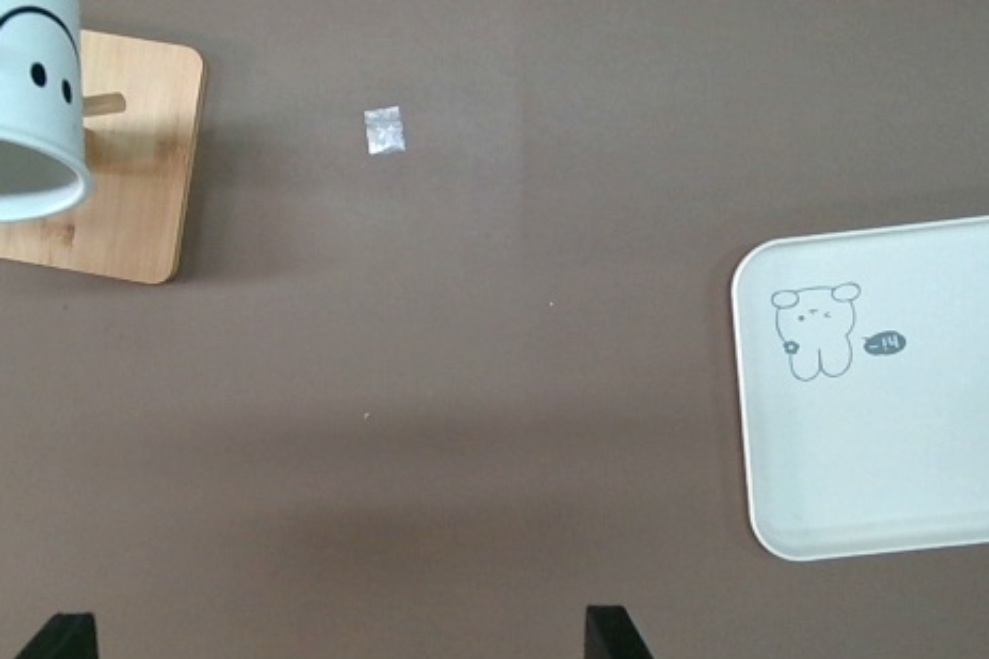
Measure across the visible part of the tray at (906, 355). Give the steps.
Physical size ≈ 21.7 cm
Edges: (898, 228), (929, 546)
Apparent size = √((929 - 898)² + (546 - 228)²) = 320 px
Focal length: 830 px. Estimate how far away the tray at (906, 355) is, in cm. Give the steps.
Depth = focal length · physical size / apparent size = 830 · 21.7 / 320 = 56.3 cm
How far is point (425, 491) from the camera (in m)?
0.567
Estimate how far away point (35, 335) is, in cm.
56.9
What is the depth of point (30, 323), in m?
0.569
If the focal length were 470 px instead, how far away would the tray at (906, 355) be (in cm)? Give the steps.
Depth = focal length · physical size / apparent size = 470 · 21.7 / 320 = 31.9 cm
